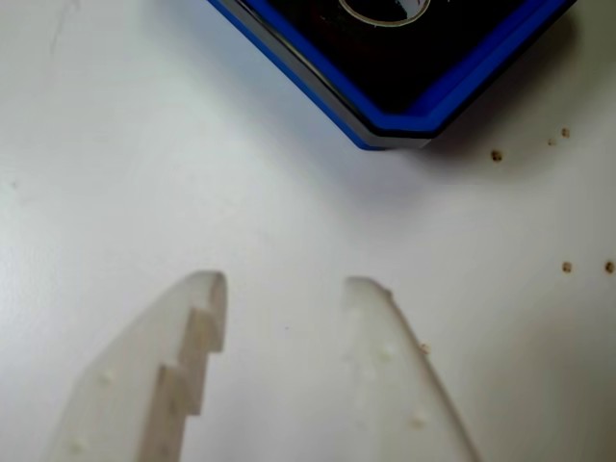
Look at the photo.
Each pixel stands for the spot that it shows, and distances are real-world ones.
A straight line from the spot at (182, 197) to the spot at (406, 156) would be 169 millimeters long.
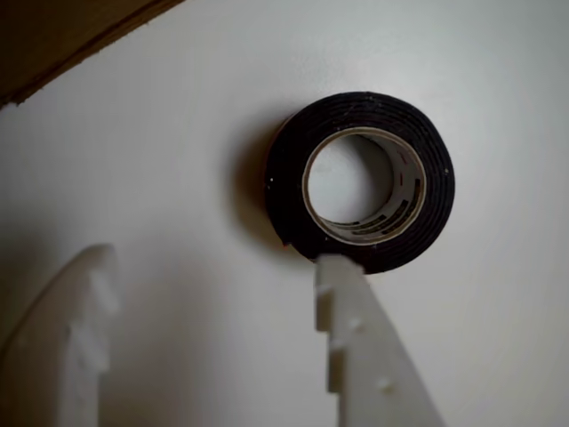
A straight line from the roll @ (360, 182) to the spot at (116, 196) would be 190 millimeters long.
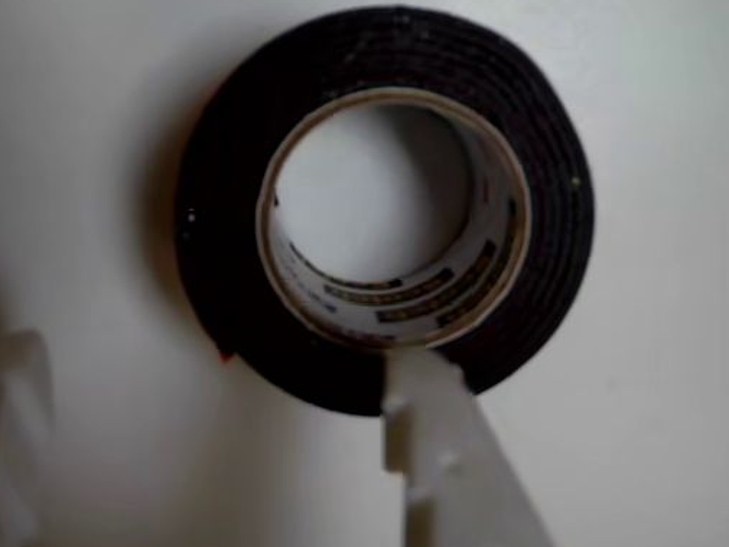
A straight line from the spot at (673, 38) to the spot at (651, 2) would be 17 millimeters long.
